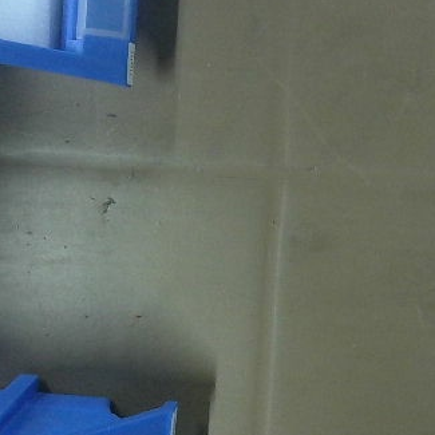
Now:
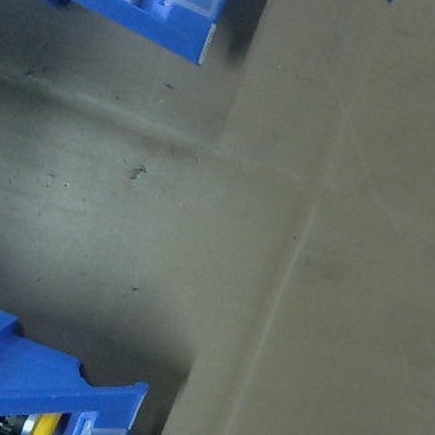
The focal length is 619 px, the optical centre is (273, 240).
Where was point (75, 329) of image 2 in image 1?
[101, 368]
